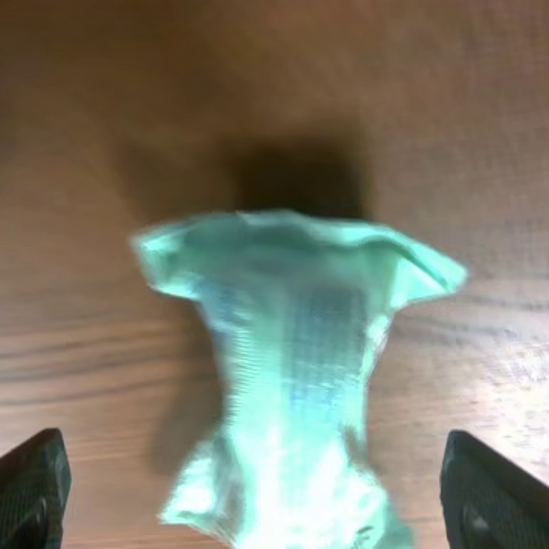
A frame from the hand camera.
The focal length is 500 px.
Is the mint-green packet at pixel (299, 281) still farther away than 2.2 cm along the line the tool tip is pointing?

yes

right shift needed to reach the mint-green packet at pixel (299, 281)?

yes

